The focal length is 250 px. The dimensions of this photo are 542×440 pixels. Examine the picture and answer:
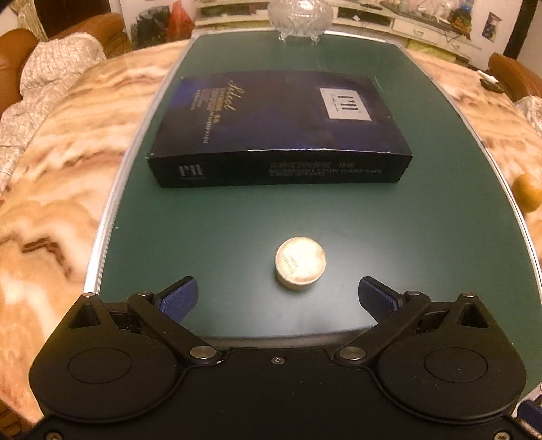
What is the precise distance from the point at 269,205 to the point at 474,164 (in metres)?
0.331

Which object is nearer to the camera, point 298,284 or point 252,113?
point 298,284

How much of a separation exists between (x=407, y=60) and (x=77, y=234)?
2.459 feet

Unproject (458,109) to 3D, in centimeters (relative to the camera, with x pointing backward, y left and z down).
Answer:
(-38.0, -36.5, -21.9)

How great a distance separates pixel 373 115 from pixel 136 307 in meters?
0.290

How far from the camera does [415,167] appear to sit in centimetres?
29.2

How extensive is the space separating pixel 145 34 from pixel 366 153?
81.23 inches

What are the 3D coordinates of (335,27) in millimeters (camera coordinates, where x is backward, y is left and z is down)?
(-1456, -429, -1417)

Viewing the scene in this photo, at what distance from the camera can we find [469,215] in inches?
10.11

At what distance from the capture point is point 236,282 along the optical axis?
0.705 feet

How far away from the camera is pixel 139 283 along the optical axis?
0.683 feet

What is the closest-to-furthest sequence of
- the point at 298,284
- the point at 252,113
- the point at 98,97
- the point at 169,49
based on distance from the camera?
the point at 298,284, the point at 252,113, the point at 98,97, the point at 169,49

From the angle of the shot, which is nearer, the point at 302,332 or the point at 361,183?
the point at 302,332

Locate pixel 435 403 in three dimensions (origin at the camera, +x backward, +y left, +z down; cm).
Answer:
(-3.5, -3.4, 4.0)

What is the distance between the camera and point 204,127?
0.794 ft

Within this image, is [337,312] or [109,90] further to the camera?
[109,90]

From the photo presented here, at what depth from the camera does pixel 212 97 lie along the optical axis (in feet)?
0.884

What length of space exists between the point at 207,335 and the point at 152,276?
77 mm

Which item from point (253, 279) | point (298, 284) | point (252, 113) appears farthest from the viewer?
point (252, 113)

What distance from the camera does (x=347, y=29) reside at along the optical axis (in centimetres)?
146.5

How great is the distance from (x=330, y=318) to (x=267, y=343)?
81 mm

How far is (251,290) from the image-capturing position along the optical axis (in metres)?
0.212

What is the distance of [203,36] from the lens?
51.2cm
